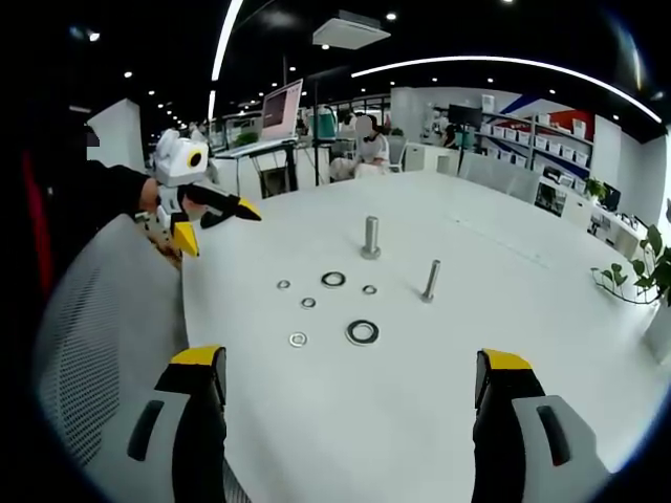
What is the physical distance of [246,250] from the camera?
1.281 ft

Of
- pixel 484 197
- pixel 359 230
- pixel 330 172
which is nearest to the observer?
pixel 359 230

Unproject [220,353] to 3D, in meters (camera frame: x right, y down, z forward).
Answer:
(-0.049, 0.039, 0.073)

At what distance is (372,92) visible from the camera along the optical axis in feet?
13.17

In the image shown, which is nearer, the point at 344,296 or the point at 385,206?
the point at 344,296

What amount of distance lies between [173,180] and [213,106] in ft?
16.68

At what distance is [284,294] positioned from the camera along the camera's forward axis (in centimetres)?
28.9

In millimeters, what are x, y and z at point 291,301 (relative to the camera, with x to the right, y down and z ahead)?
(-66, 59, 279)

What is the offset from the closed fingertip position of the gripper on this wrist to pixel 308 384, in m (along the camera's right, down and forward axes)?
(-0.036, 0.058, 0.056)

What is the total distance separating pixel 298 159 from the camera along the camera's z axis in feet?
6.68

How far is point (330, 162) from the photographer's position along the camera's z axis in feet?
7.65

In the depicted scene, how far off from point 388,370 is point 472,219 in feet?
1.58

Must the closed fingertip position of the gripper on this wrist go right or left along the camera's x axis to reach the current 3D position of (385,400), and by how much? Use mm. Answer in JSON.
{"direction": "right", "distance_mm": 33}

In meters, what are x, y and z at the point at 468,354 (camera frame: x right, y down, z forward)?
(0.134, 0.106, 0.196)

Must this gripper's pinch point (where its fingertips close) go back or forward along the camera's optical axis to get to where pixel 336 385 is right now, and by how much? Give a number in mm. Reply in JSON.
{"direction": "forward", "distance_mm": 56}

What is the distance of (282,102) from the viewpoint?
747 millimetres

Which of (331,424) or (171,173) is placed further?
(171,173)

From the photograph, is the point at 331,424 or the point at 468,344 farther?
the point at 468,344

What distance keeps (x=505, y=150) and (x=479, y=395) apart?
4.60 metres

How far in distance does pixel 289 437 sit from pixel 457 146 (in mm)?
3825

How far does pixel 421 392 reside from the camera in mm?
168

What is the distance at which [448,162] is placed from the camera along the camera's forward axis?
115.02 inches

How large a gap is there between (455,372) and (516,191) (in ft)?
3.10

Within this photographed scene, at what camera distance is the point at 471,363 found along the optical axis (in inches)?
7.34

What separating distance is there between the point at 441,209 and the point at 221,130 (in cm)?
490.5

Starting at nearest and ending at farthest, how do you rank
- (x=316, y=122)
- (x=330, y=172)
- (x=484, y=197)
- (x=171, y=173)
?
(x=171, y=173)
(x=484, y=197)
(x=316, y=122)
(x=330, y=172)

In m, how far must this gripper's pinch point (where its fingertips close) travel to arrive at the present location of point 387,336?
0.12
